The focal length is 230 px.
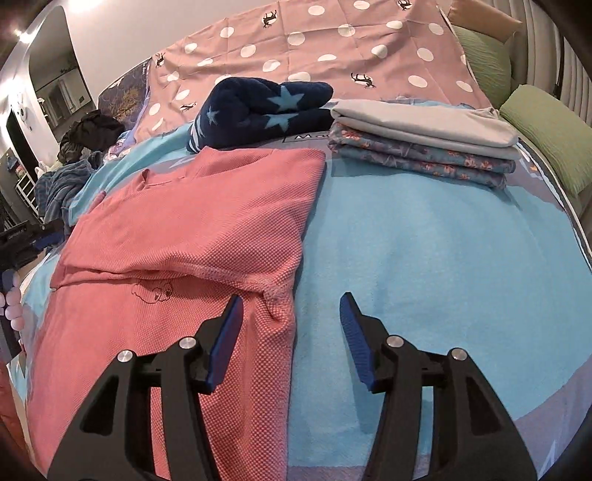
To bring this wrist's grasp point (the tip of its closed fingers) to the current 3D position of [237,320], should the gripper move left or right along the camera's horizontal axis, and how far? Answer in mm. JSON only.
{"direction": "left", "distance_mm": 28}

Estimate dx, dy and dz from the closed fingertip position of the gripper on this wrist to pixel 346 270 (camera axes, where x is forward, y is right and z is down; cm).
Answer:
(1.1, 3.2, -1.7)

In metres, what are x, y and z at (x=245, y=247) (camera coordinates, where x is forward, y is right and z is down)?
(0.146, -0.030, 0.005)

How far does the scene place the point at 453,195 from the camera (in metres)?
0.169

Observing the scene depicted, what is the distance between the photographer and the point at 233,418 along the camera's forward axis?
8.6 cm

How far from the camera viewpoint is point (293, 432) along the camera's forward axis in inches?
3.27

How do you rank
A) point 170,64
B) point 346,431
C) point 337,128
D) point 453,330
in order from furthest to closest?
1. point 170,64
2. point 337,128
3. point 453,330
4. point 346,431

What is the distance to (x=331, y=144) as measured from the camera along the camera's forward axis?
205 mm

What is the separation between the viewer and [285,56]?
0.653 meters

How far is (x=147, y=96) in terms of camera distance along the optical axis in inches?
31.67

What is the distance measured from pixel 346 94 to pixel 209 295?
63.3cm

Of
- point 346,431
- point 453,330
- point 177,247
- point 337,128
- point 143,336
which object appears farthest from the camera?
point 337,128

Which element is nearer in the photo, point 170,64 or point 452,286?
point 452,286

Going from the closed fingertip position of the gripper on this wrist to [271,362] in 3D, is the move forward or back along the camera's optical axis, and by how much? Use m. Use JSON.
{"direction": "back", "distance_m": 0.027}

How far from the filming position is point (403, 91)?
52.3 centimetres

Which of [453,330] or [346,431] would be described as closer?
[346,431]

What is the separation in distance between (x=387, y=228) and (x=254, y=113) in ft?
0.787

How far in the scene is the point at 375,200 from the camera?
17.6 cm

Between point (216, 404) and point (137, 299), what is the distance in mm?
111

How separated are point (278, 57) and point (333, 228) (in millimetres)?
850

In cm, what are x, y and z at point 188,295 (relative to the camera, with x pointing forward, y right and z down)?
(14.4, -7.3, 3.9)

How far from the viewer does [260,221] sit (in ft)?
0.519

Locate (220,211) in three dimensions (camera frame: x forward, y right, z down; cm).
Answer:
(18.2, -6.0, -2.4)

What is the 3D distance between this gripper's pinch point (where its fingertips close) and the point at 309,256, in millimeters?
35

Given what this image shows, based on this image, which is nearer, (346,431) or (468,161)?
(346,431)

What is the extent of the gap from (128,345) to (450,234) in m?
0.256

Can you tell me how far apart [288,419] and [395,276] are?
0.340 ft
